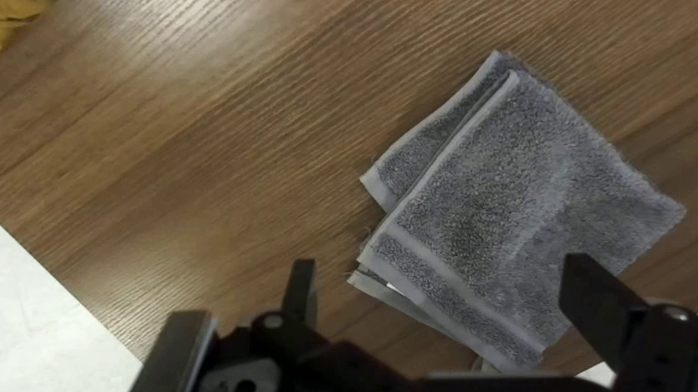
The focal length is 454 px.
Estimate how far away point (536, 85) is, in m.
0.267
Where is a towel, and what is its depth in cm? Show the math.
Location: (500, 199)
Opposite edges: (412, 317), (588, 124)
Size in the image = sqrt((588 - 412)**2 + (317 - 124)**2) = 261 px
True size ~ 18.0 cm
Distance from the camera = focal length * true size / size in the image = 454 * 18.0 / 261 = 31.3 cm
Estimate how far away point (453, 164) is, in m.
0.299
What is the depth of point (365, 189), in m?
0.327
